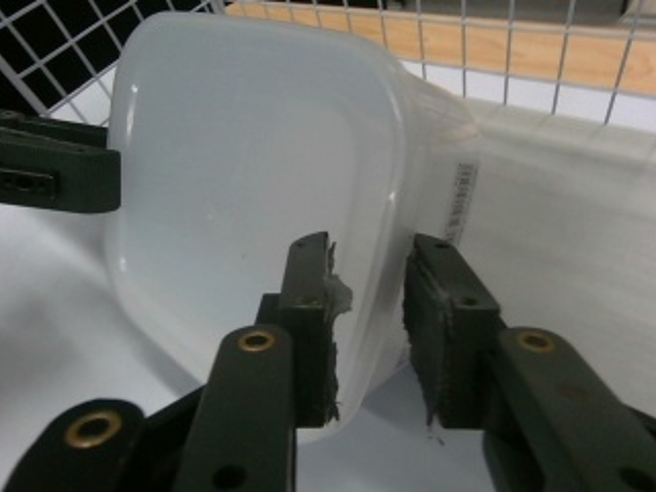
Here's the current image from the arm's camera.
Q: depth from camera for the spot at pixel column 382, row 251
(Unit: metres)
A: 0.098 m
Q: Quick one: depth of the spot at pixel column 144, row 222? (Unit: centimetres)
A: 17.1 cm
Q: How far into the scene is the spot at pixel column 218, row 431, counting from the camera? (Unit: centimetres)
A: 5.2 cm
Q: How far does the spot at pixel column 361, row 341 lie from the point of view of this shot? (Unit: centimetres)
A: 10.4 cm
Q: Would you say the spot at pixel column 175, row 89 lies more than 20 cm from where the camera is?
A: No
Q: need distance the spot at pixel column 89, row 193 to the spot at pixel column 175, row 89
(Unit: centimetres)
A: 4.8 cm
